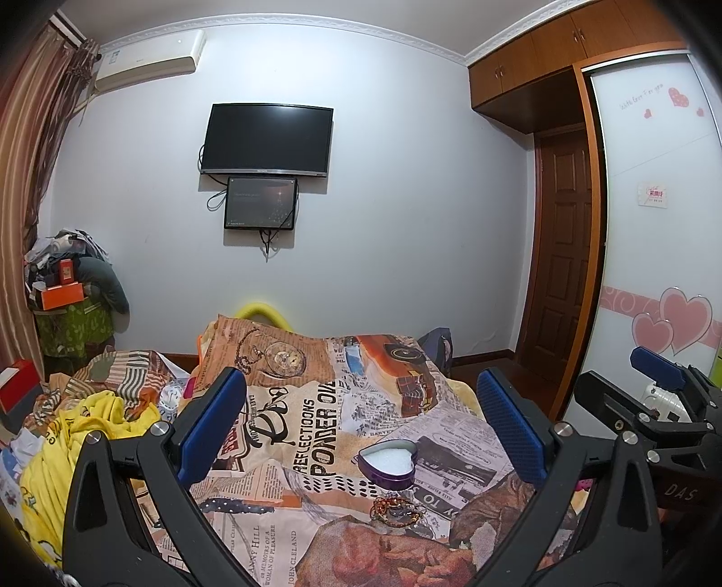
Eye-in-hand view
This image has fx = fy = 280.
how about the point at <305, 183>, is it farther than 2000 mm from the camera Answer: nope
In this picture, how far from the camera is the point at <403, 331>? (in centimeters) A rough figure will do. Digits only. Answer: 188
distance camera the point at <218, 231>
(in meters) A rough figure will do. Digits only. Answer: 1.41
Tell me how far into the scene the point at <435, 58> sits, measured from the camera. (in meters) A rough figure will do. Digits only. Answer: 1.54
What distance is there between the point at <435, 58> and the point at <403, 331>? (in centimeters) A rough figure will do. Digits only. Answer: 213
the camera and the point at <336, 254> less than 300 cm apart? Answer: yep
